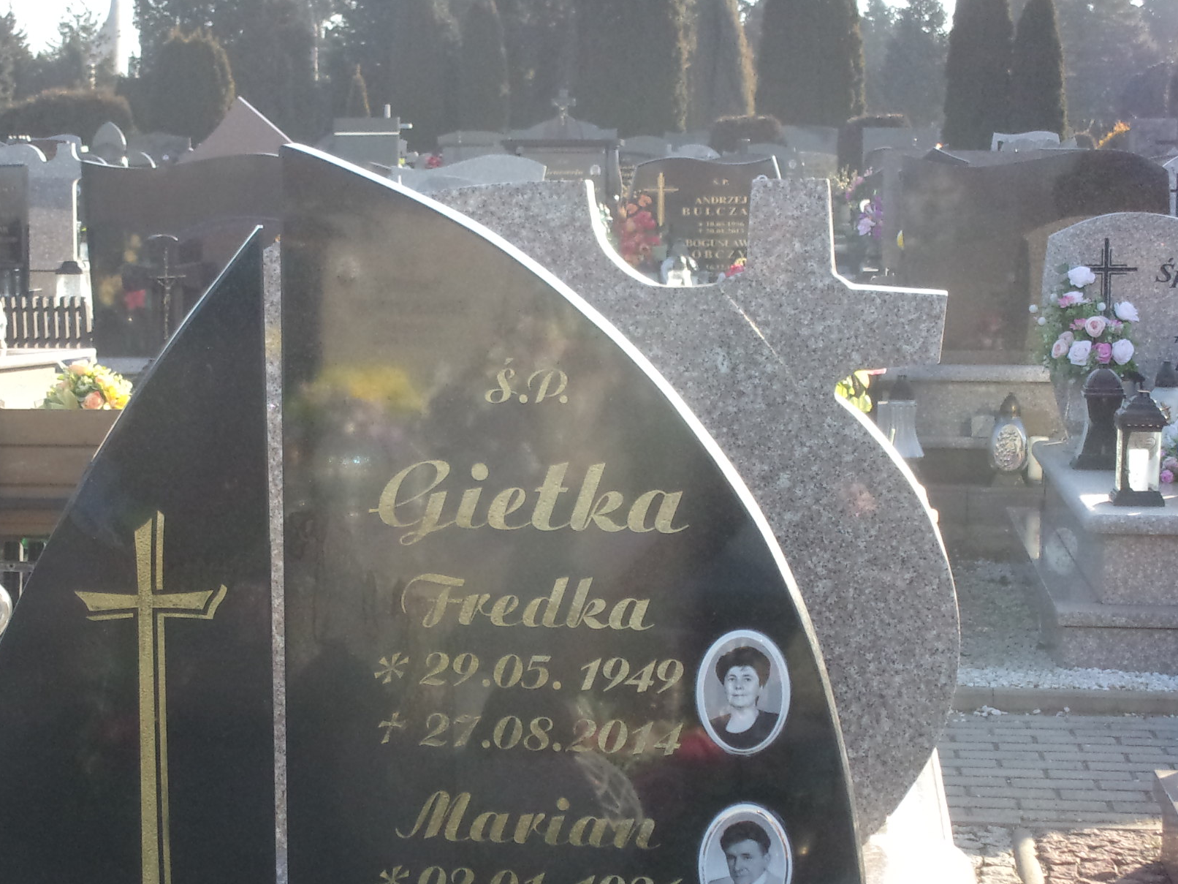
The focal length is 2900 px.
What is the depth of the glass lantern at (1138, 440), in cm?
814.4
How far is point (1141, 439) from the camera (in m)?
8.071
